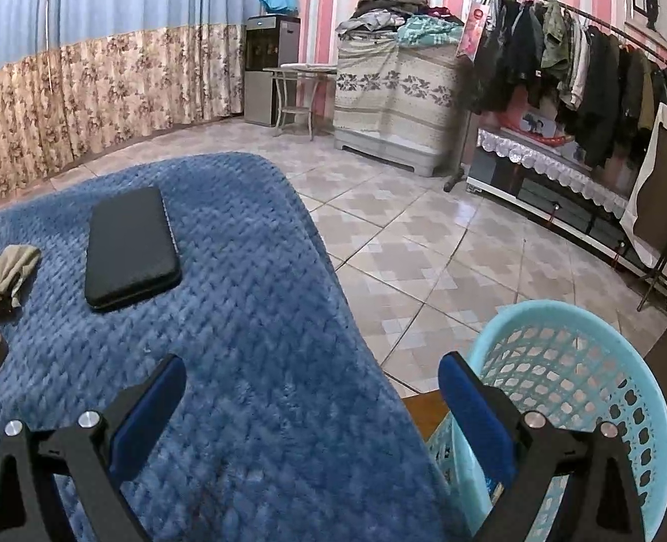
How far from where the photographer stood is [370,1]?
53.43 inches

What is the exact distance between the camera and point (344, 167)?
69.66 inches

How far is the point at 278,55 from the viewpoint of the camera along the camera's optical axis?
2.093m

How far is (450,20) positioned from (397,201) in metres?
1.275

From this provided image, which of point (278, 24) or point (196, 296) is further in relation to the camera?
point (278, 24)

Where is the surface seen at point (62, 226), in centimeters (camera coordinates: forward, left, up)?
(23.8, 29.2, 4.6)

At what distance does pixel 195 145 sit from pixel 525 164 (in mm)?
2172

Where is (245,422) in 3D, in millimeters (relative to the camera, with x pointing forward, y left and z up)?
(139, 43, -77)

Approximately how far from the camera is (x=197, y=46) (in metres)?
1.902

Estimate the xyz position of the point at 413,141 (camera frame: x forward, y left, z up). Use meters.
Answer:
(1.716, -0.494, 0.772)

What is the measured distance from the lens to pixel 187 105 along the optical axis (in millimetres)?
2188

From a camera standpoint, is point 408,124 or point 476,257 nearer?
point 476,257

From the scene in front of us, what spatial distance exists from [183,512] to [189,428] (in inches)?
1.80

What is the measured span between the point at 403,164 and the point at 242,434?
2006 mm

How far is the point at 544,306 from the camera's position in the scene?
0.726ft

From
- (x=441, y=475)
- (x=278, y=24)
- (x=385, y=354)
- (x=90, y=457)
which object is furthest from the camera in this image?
(x=278, y=24)

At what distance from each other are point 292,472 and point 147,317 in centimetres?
13.3

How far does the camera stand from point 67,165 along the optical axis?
61.33 inches

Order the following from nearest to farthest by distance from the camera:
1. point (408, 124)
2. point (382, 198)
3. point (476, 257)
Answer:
point (476, 257) < point (382, 198) < point (408, 124)

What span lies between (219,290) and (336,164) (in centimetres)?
173.7

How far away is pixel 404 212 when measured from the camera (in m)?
1.412

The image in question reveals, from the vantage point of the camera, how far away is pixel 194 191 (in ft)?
0.976

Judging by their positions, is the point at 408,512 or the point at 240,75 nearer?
the point at 408,512
